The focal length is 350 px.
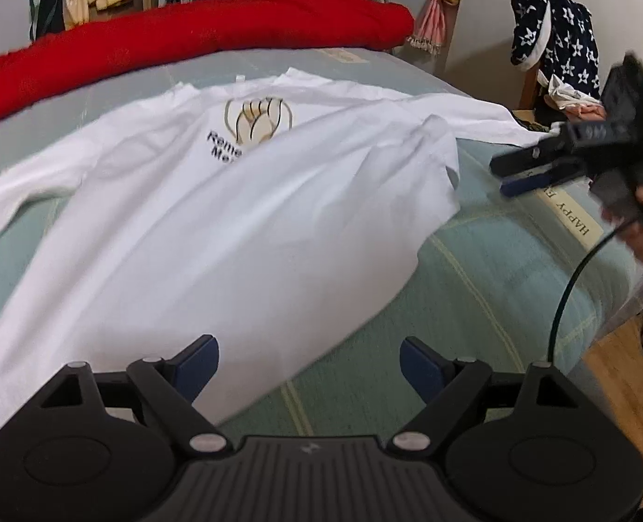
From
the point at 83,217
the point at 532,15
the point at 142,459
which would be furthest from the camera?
the point at 532,15

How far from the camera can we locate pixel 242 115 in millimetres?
327

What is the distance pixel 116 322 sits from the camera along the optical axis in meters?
0.168

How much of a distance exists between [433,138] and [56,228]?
307 mm

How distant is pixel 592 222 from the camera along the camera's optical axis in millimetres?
357

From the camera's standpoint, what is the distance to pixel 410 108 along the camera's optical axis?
1.392 feet

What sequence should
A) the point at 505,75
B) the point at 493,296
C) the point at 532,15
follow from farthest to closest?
1. the point at 505,75
2. the point at 532,15
3. the point at 493,296

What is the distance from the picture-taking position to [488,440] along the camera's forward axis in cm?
5.6

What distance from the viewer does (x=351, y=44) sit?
2.538 ft

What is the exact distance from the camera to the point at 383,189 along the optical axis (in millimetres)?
273

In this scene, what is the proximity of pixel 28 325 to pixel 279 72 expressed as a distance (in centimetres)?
57.9

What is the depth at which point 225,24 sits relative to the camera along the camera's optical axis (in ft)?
1.976

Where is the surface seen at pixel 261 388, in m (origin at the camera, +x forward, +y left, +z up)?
(0.175, 0.032, -0.068)

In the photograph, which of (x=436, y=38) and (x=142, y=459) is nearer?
(x=142, y=459)

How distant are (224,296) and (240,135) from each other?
188 mm

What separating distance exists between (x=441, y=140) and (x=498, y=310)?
157 mm

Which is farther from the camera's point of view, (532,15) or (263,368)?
(532,15)

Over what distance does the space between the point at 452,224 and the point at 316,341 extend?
17.2 cm

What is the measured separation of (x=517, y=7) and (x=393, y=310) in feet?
4.178

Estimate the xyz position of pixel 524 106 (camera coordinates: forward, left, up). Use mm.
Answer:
(1027, -755, 567)

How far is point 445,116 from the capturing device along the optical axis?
45.2cm

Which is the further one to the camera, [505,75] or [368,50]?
[505,75]

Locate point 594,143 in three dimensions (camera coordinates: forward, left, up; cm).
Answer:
(17.7, -19.3, 8.2)
